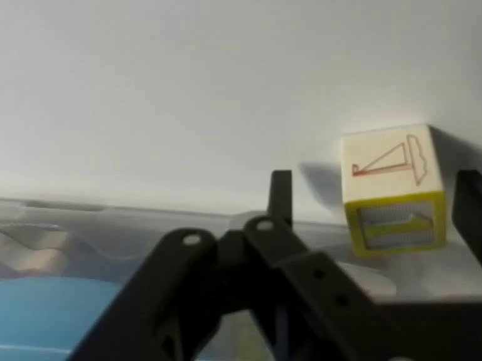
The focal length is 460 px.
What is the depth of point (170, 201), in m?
0.189
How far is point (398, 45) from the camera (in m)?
0.137
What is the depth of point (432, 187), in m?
0.139
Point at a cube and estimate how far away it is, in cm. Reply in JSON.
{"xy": [395, 192], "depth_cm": 14.1}
